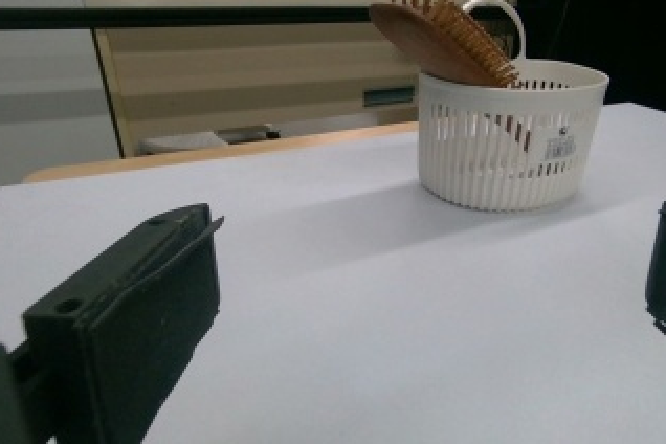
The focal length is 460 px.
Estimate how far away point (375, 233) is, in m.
0.33
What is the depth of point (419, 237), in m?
0.33
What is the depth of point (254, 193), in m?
0.39
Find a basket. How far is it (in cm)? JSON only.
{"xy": [505, 137], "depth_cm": 33.4}
